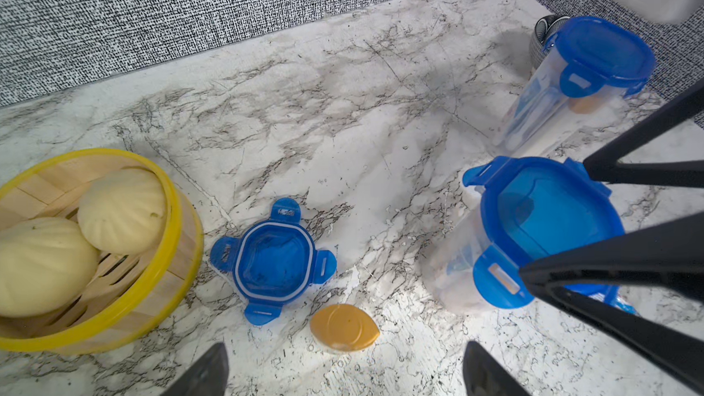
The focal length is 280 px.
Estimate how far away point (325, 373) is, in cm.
24.5
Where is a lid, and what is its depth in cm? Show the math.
Pixel: (607, 55)
Edges: (562, 57), (653, 54)
Span in the image = √((653 − 562)² + (57 − 54)²) = 91 px
Physical span ≈ 8.1 cm
Depth = focal length × physical span / span in the image = 280 × 8.1 / 91 = 24.9 cm
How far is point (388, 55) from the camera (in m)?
0.43
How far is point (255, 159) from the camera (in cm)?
33.2
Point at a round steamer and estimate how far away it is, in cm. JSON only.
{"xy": [139, 285], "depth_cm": 21.0}
